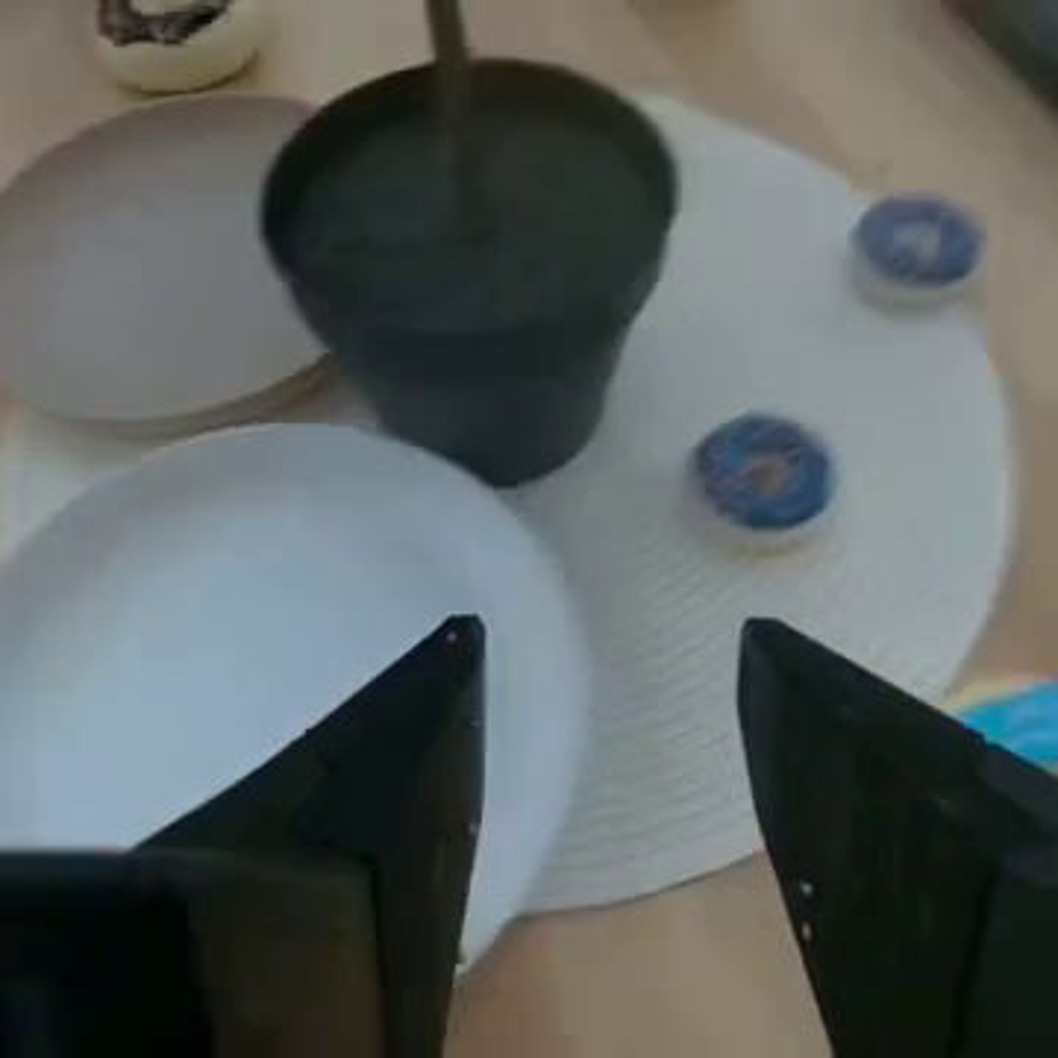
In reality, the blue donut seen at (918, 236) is 46 mm wide.
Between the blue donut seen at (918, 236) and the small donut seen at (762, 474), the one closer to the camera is the small donut.
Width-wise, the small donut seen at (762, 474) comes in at 46 mm.
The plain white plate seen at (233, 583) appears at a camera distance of 317 mm.
